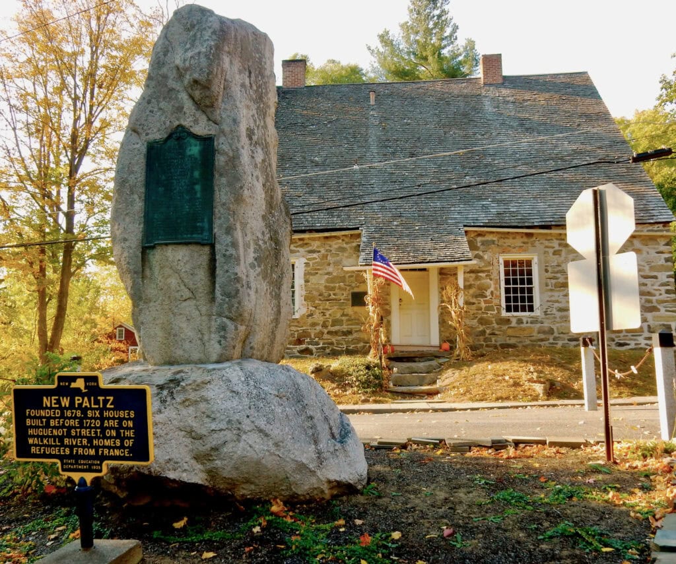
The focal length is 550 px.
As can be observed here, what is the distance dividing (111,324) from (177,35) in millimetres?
24310

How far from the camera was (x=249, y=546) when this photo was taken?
334 cm

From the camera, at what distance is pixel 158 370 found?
13.3ft

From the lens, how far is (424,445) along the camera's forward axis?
6.25 meters

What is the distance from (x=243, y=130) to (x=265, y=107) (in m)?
0.58

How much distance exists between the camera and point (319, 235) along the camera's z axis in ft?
53.6

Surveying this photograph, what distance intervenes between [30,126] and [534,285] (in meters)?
15.7

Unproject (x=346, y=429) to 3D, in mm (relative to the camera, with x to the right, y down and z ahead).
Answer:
(68, 1212, 4500)

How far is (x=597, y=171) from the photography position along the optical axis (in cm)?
1777

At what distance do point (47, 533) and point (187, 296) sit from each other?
1.89m

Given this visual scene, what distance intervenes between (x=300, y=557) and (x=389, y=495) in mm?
1194

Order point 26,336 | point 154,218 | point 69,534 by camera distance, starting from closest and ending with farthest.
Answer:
point 69,534 < point 154,218 < point 26,336

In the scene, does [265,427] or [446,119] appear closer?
[265,427]

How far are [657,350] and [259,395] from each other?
4.57 m

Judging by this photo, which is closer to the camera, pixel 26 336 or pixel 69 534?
pixel 69 534

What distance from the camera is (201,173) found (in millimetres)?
4348

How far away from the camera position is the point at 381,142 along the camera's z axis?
62.8 ft

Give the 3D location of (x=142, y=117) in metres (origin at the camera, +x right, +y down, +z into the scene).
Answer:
(-1.62, -1.37, 4.53)

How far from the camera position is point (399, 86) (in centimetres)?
2170

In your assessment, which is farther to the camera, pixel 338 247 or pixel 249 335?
pixel 338 247

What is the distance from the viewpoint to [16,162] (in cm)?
1606

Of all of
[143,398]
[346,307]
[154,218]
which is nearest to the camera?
[143,398]

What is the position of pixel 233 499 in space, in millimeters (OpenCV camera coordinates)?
(-717, 1488, 3744)
